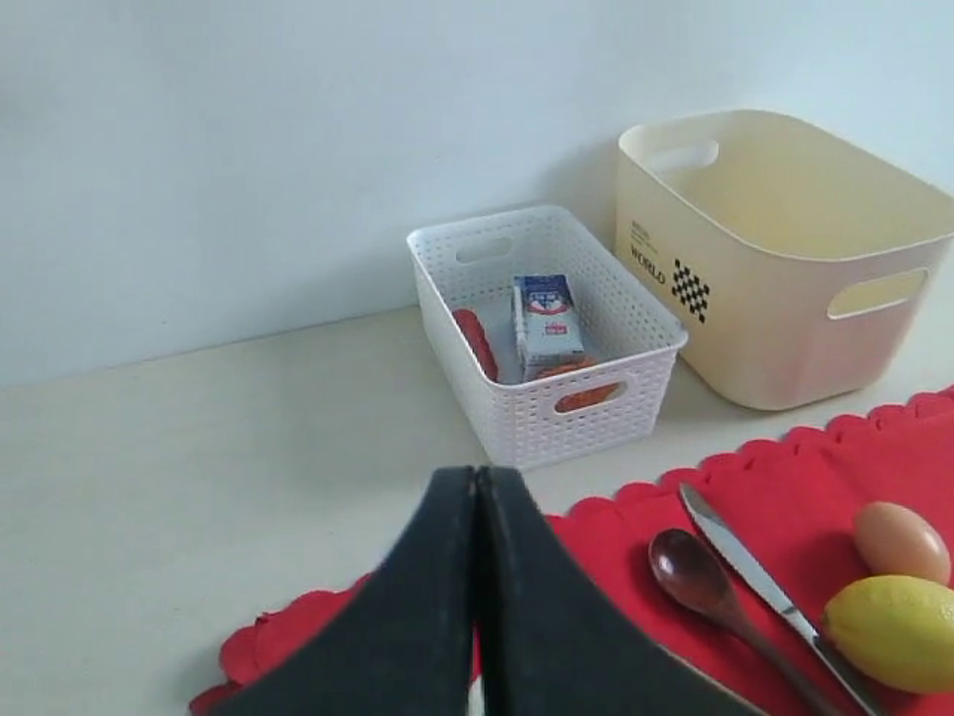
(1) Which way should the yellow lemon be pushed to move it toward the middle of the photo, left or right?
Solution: Left.
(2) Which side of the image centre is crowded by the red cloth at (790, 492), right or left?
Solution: Right.
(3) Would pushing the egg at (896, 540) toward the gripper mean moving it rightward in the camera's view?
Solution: No.
